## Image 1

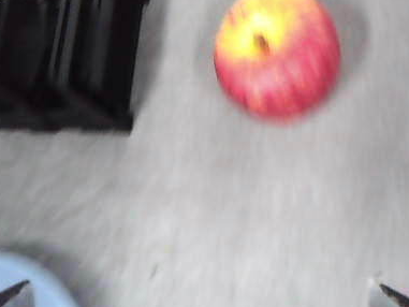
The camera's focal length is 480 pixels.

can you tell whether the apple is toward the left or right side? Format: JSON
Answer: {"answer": "right"}
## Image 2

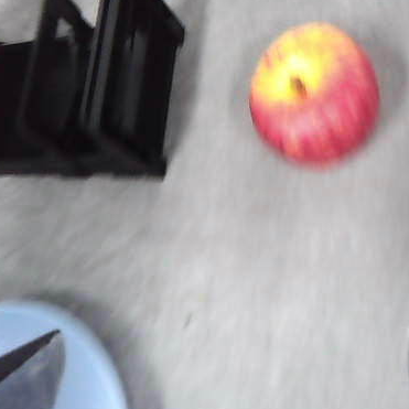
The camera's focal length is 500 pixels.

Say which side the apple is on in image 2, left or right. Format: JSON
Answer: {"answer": "right"}
